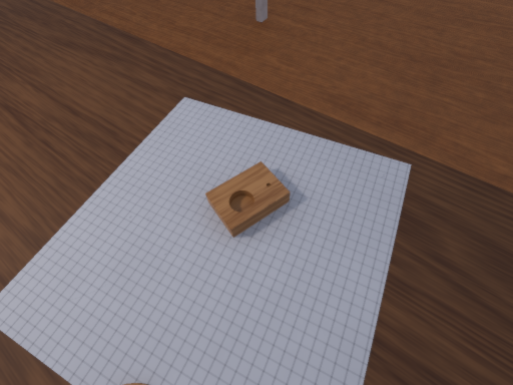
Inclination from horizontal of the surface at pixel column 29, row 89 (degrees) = 0 deg
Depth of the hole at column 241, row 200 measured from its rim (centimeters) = 1.0 centimetres
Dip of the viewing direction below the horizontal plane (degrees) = 57 deg
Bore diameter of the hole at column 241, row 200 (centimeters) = 2.4 centimetres
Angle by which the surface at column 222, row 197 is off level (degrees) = 0 deg
